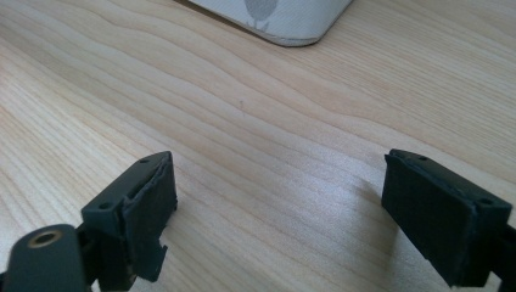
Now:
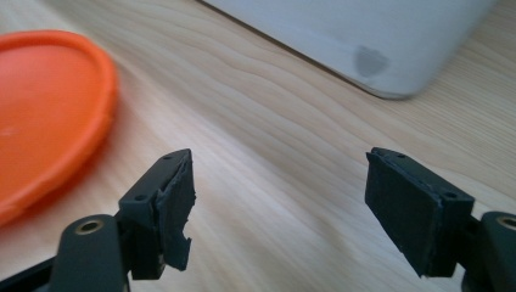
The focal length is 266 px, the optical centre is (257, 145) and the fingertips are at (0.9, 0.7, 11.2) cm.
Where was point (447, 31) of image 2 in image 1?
out of view
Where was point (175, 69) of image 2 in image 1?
[40, 30]
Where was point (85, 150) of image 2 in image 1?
out of view
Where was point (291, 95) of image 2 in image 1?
[181, 50]
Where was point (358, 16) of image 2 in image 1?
out of view
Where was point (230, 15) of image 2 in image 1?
out of view
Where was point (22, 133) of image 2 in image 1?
out of view
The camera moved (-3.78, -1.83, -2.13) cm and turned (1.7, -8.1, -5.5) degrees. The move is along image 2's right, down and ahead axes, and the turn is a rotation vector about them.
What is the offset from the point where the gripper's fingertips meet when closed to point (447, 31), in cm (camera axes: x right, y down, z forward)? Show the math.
Match in image 1: out of view, so can't triangulate
Estimated depth ≈ 12.0 cm
Right of the camera ≈ 8.7 cm
Down from the camera ≈ -5.3 cm
From the fingertips = (right, down, depth) - fingertips = (8.7, -5.3, 12.0) - (0.9, 0.7, 11.2) = (7.8, -6.0, 0.8) cm
Between the fingers? no
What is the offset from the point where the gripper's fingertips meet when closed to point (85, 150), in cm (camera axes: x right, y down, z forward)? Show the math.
Match in image 1: out of view, so can't triangulate
Estimated depth ≈ 14.4 cm
Right of the camera = (x - centre x) · depth / focal length = (85 - 257) · 14.4 / 266 = -9.3 cm
Down from the camera = (y - centre y) · depth / focal length = (150 - 145) · 14.4 / 266 = 0.3 cm
From the fingertips = (right, down, depth) - fingertips = (-9.3, 0.3, 14.4) - (0.9, 0.7, 11.2) = (-10.2, -0.4, 3.2) cm
Between the fingers? no
